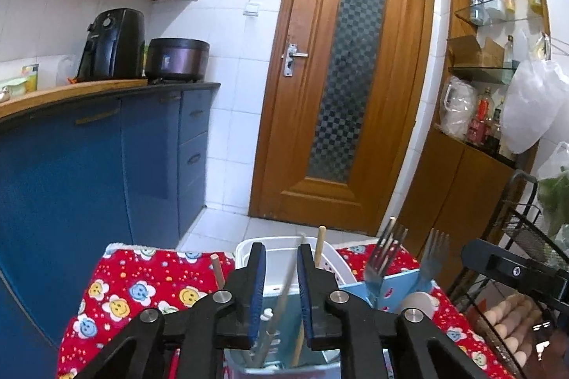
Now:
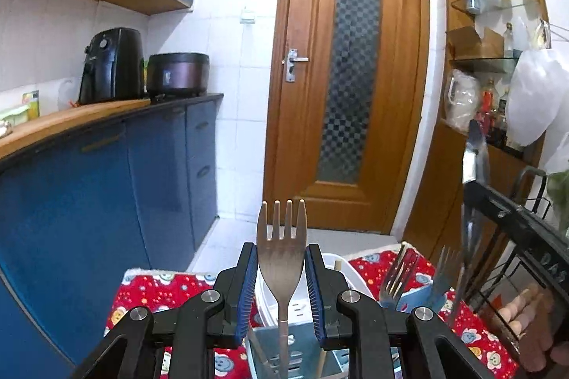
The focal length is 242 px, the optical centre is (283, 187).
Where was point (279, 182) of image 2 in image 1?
[269, 176]
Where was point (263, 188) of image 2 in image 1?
[252, 180]
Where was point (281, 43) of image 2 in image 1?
[282, 37]
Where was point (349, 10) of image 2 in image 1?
[352, 11]
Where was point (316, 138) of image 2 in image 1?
[309, 134]
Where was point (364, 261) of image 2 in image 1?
[349, 251]
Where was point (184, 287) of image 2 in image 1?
[164, 264]
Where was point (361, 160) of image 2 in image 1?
[352, 159]
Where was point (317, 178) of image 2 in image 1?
[307, 175]
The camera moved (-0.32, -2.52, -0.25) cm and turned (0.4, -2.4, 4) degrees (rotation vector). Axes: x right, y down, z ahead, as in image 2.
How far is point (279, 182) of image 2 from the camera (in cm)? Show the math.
In image 1: (269, 176)
Lens distortion: small
Corrected for the turn = (269, 176) rotated by (-0.4, 2.4, -4) degrees = (278, 178)
Shift in y = 178 - 182 = -4 px, too small to triangulate
Depth by eye ≈ 140.0 cm
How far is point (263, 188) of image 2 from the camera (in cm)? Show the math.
In image 1: (252, 180)
Lens distortion: small
Corrected for the turn = (252, 180) rotated by (-0.4, 2.4, -4) degrees = (262, 184)
Shift in y = 184 - 188 = -4 px, too small to triangulate
Depth by eye ≈ 142.4 cm
